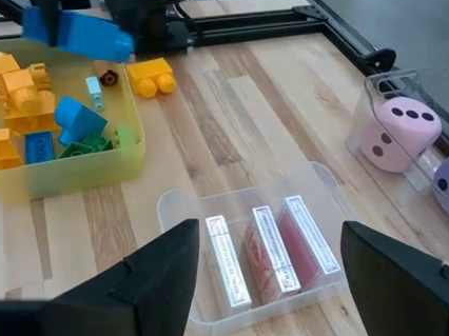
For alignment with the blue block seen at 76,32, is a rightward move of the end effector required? nope
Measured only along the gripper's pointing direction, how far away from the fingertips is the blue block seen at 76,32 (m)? 0.231 meters
